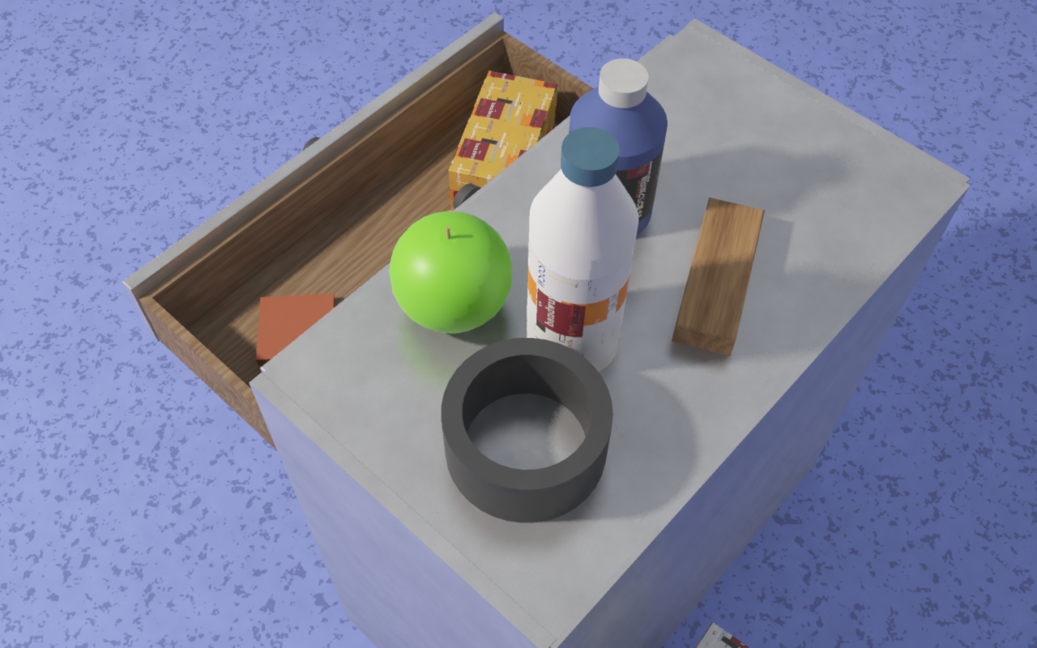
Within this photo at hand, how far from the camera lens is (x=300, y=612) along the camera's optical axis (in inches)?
42.74

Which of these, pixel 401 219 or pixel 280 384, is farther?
pixel 401 219

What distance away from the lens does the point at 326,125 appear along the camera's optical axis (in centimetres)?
145.7

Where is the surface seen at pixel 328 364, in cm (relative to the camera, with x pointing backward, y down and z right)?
(-68.6, 2.7, -12.4)

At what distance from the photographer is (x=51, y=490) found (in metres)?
1.157

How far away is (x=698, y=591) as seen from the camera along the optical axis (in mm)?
1023

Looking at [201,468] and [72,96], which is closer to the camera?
[201,468]

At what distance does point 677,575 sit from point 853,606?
37.0cm

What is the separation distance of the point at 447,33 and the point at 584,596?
113.0 cm

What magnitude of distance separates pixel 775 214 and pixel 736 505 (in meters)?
0.238

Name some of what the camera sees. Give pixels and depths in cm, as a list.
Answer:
- bottle [582,249]: 57.1 cm
- block [719,277]: 70.1 cm

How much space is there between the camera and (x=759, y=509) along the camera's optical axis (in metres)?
1.004

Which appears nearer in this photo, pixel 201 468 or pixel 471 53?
pixel 471 53

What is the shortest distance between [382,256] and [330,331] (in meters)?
0.274

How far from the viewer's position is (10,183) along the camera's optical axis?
4.579 ft

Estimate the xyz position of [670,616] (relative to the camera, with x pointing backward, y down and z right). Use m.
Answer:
(-0.954, 0.264, 0.138)

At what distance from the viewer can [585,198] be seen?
1.823ft

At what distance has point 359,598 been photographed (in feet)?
3.089
